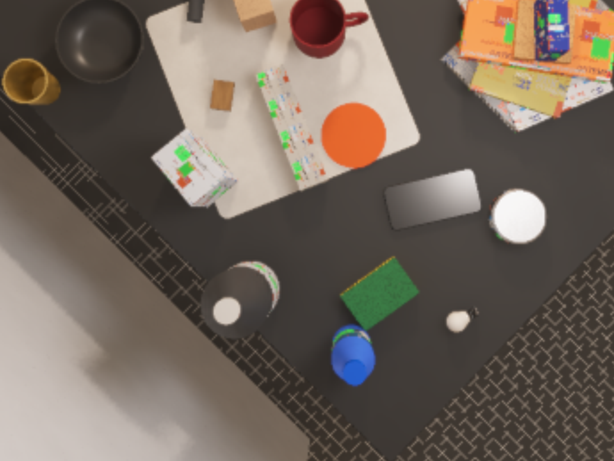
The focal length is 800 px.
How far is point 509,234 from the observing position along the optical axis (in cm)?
122.4

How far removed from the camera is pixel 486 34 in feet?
3.886

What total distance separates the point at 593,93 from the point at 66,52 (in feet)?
2.714

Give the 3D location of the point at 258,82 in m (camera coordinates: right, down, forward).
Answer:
(-0.075, -0.229, 1.232)

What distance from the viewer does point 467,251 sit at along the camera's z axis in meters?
1.262

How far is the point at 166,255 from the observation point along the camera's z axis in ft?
6.673

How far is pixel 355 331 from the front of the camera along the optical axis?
1.197m

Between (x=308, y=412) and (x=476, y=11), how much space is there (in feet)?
3.860

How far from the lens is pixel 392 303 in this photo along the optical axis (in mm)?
1241

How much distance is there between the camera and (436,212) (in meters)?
1.254

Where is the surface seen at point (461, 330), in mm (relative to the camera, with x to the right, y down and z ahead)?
(239, 153, 1244)

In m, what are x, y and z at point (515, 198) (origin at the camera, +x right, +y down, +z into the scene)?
(0.320, -0.049, 1.222)

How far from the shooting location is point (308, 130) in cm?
123.1

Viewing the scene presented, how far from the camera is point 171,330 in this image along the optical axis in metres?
1.833
